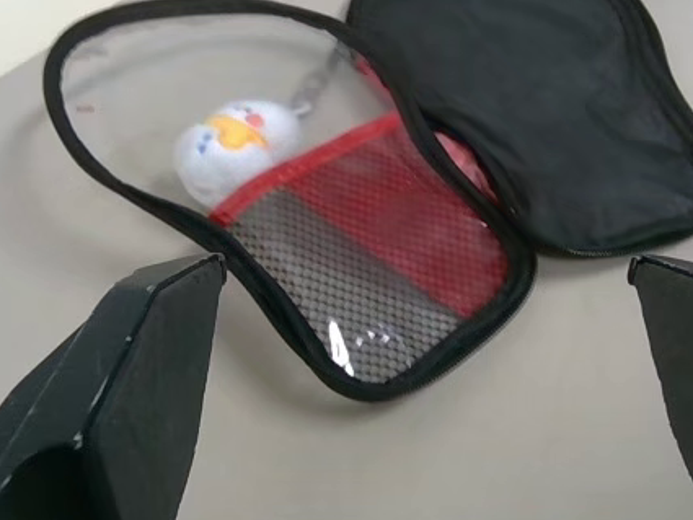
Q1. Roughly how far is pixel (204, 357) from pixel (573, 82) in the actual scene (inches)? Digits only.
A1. 11.6

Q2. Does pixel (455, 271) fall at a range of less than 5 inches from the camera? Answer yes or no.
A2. no

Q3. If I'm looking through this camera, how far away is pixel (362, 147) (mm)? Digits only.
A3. 310

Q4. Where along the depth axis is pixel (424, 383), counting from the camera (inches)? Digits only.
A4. 9.8

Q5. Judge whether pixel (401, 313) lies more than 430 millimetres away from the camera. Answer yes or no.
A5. no

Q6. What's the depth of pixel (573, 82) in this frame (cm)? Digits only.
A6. 32.9

